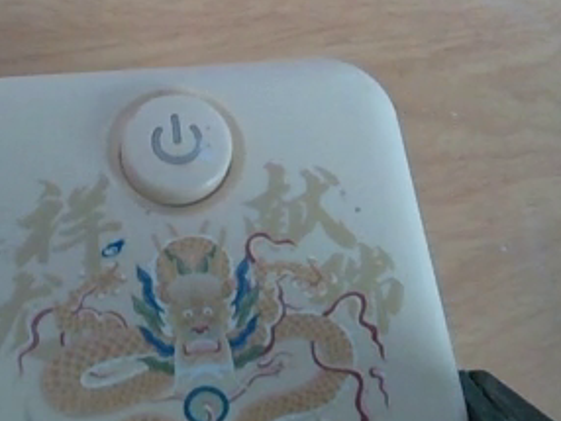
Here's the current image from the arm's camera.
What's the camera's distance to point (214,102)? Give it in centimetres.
8.9
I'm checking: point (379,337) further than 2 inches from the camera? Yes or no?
yes
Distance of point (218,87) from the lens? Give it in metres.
0.089
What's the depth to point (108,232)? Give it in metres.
0.081
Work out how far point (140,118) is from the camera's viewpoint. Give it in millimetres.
85
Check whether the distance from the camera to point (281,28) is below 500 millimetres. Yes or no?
yes
